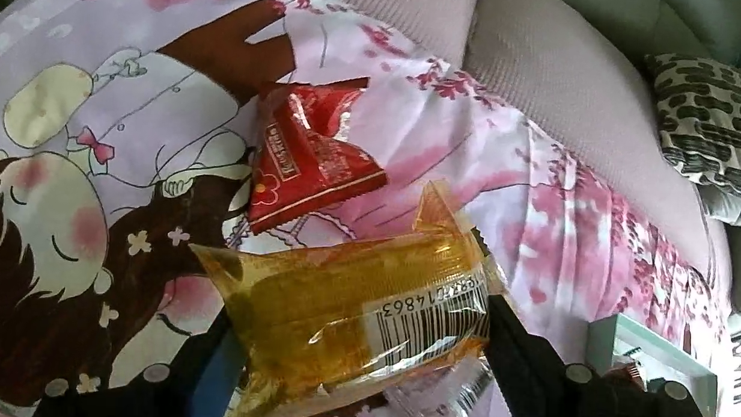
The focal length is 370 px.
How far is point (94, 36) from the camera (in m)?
0.184
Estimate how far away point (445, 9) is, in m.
0.421
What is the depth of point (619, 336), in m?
0.240
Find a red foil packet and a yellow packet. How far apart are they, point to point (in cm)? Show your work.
Red foil packet: pixel (306, 168), depth ~ 17.0 cm
Yellow packet: pixel (330, 326), depth ~ 8.6 cm
Gap across the image ~ 5.0 cm
Depth gap = 17.0 - 8.6 = 8.4 cm
Distance = sqrt(gap across the image**2 + depth gap**2) = sqrt(5.0**2 + 8.4**2) = 9.8 cm
